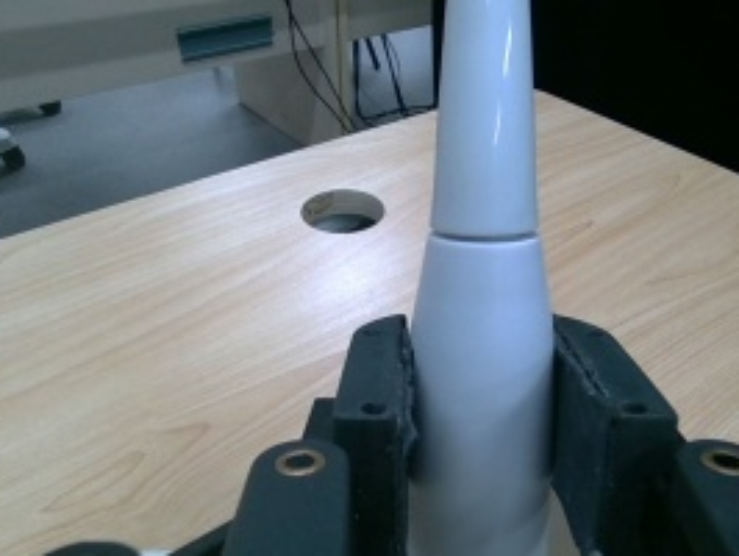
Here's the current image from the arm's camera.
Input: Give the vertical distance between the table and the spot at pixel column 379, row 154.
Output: Approx. 0.0 centimetres
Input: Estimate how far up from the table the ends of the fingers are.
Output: Approx. 10.7 centimetres
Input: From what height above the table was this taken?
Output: Approx. 18.6 centimetres
